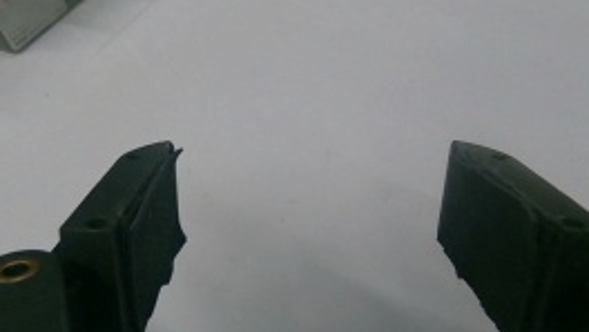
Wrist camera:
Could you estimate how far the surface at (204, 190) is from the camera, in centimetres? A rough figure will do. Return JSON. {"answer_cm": 15}
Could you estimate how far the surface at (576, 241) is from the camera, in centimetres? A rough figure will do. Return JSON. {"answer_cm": 7}
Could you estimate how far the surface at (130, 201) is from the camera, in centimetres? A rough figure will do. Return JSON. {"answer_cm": 8}
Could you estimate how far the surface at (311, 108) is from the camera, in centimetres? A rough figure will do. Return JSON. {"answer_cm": 17}
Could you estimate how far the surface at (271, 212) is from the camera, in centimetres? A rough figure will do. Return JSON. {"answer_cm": 15}
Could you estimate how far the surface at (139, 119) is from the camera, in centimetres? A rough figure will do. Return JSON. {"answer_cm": 18}
